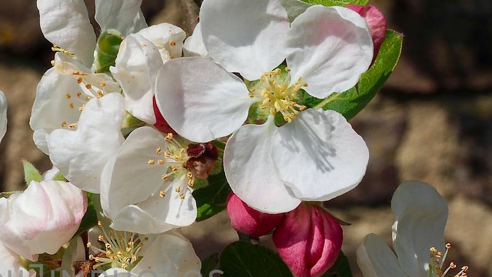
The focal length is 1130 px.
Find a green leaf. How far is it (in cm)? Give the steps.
Location: (365, 81)
Edges: (334, 111), (402, 45)
Size in pixels = sqrt((402 - 334)^2 + (111 - 45)^2) = 95 px
Actual size: about 1.9 cm
Depth = focal length * actual size / size in pixels = 1130 * 1.9 / 95 = 22.6 cm
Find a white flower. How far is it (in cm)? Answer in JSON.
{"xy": [272, 95], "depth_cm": 22.0}
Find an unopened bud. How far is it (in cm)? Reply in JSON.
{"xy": [309, 241], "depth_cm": 21.6}
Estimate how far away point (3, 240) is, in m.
0.213
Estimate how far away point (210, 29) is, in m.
0.214
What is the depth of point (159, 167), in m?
0.220
